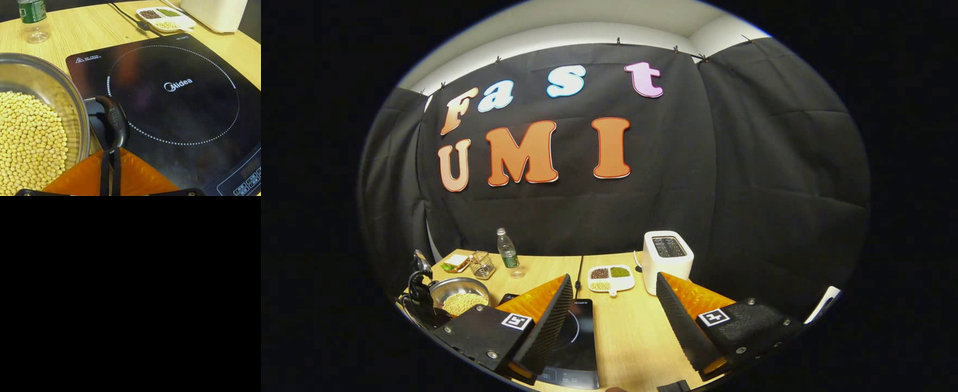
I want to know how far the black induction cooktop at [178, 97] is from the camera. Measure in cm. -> Around 22.7 cm.
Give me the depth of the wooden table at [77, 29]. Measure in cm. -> Its depth is about 39.6 cm.
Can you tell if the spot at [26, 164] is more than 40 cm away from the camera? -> nope
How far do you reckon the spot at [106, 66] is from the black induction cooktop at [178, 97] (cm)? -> Around 11.0 cm.
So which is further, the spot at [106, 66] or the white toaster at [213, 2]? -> That would be the white toaster at [213, 2].
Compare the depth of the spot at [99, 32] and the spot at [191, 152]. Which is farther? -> The spot at [99, 32] is further.
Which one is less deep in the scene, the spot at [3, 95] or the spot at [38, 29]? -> The spot at [3, 95] is in front.
